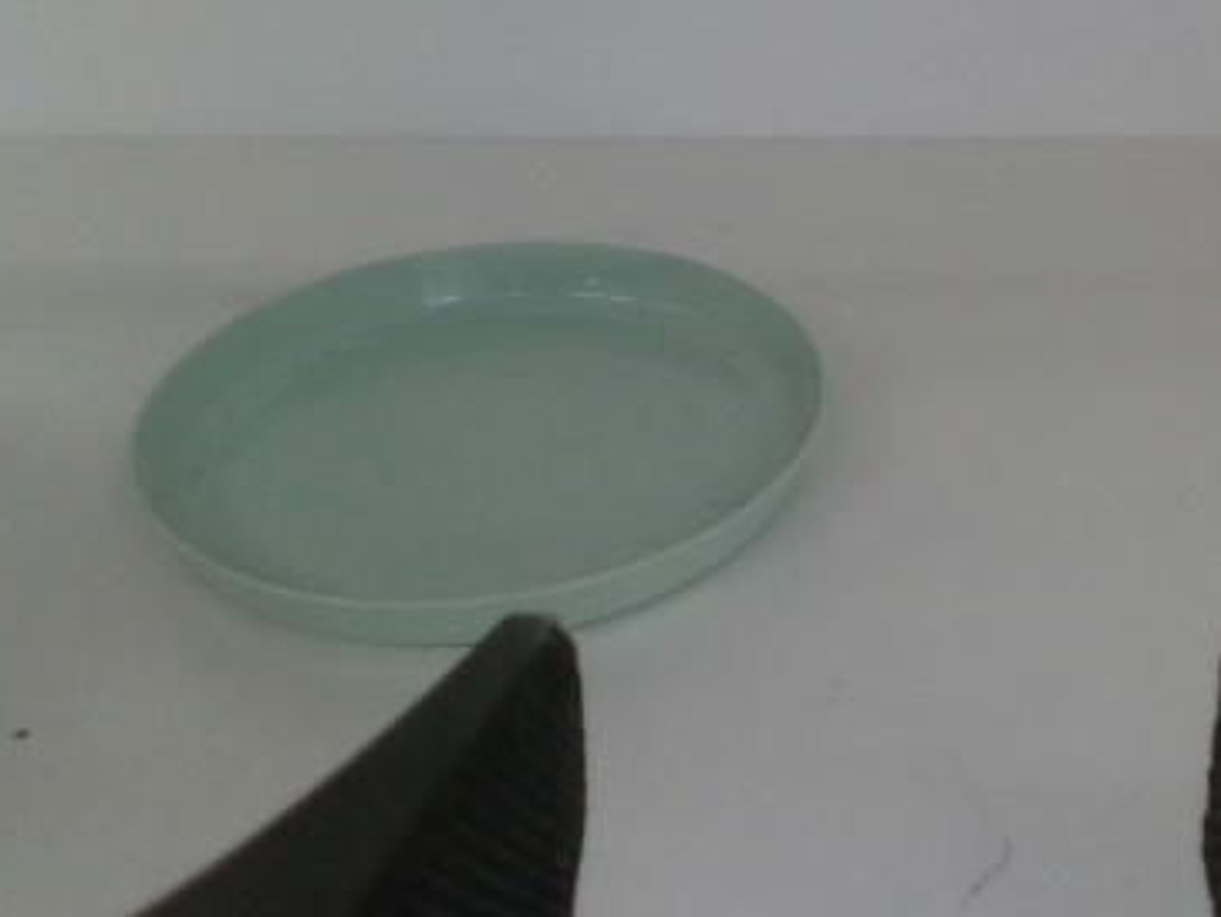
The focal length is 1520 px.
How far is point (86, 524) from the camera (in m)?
0.408
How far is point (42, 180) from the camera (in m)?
0.596
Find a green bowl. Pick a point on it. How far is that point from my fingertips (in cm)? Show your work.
Where the fingertips would meet: pixel (912, 713), depth ≈ 11.9 cm
Green bowl: pixel (484, 433), depth ≈ 44.7 cm
Ahead = object depth - fingertip depth = 44.7 - 11.9 = 32.8 cm
Right of the fingertips ≈ -10.7 cm
Down from the fingertips ≈ 0.5 cm
Straight-line distance = √(ahead² + right² + down²) = √(32.8² + (-10.7)² + 0.5²) = 34.5 cm
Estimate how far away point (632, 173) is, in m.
0.613
